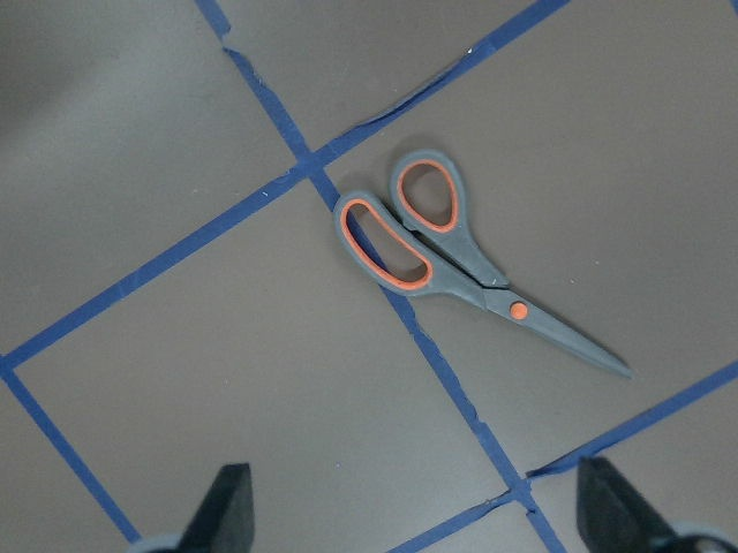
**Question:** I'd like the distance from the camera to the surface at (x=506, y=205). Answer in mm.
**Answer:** 304

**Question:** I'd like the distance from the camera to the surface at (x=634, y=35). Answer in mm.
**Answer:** 284

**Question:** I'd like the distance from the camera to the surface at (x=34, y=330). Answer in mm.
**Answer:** 334

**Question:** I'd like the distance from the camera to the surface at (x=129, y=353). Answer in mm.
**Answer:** 334

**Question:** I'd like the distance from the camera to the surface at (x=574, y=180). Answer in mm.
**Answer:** 300

